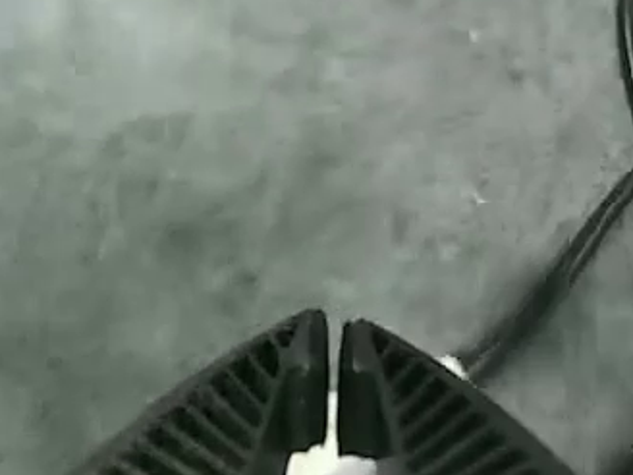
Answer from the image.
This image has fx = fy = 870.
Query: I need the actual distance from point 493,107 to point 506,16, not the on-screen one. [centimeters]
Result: 1.6 centimeters
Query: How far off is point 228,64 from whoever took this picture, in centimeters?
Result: 17.9 centimeters
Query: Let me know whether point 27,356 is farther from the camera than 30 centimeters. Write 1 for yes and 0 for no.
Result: 0
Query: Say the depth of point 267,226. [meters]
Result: 0.176 meters
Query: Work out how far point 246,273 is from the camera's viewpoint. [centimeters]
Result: 17.6 centimeters
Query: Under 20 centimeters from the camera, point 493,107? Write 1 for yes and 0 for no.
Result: 1
